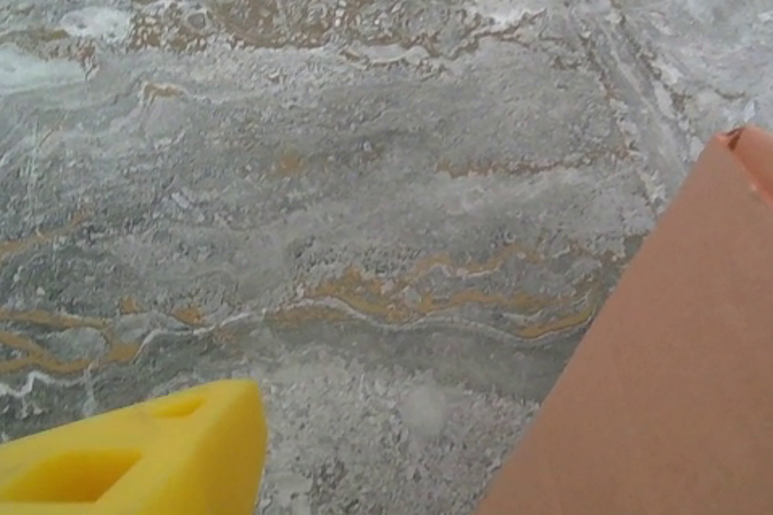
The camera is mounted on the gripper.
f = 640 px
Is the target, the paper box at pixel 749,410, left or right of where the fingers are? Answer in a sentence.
With respect to the fingers, the paper box at pixel 749,410 is located on the right.
